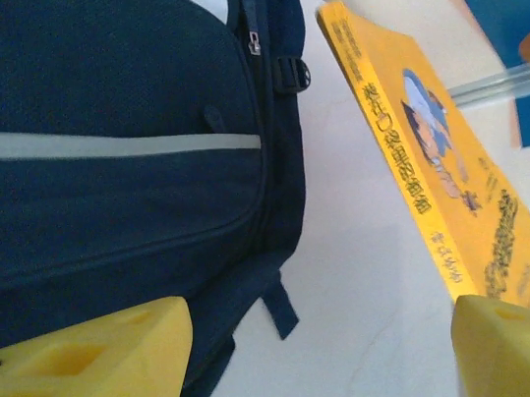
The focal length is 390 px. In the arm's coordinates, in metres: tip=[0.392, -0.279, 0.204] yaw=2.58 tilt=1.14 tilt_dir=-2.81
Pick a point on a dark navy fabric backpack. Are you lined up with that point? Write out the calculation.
Dark navy fabric backpack: pixel (151, 162)
Spot straight below the gripper: (89, 313)
Error right in the picture: about 0.014 m
Error up in the picture: about 0.071 m
Picture right, in the arm's axes = (cos(yaw), sin(yaw)) = (cos(2.58), sin(2.58)) = (-0.846, 0.533)
Picture up, in the arm's axes = (-sin(yaw), cos(yaw)) = (-0.533, -0.846)
Move = error right * picture right + error up * picture up = 0.014 * (-0.846, 0.533) + 0.071 * (-0.533, -0.846) = (-0.050, -0.053) m
Goal = tip + move = (0.392, -0.279) + (-0.050, -0.053) = (0.342, -0.332) m
Distance to move = sqrt((-0.050)^2 + (-0.053)^2) = 0.073 m
Lined up (within 0.02 m)? 0.073 >= 0.02, so no
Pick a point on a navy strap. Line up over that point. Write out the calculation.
Navy strap: pixel (276, 300)
Spot straight below the gripper: (89, 313)
Error right in the picture: about 0.174 m
Error up in the picture: about 0.008 m
Picture right, in the arm's axes = (cos(yaw), sin(yaw)) = (cos(2.58), sin(2.58)) = (-0.846, 0.533)
Picture up, in the arm's axes = (-sin(yaw), cos(yaw)) = (-0.533, -0.846)
Move = error right * picture right + error up * picture up = 0.174 * (-0.846, 0.533) + 0.008 * (-0.533, -0.846) = (-0.151, 0.086) m
Goal = tip + move = (0.392, -0.279) + (-0.151, 0.086) = (0.241, -0.193) m
Distance to move = sqrt((-0.151)^2 + 0.086^2) = 0.174 m
Already lined up (within 0.02 m)? 0.174 >= 0.02, so no
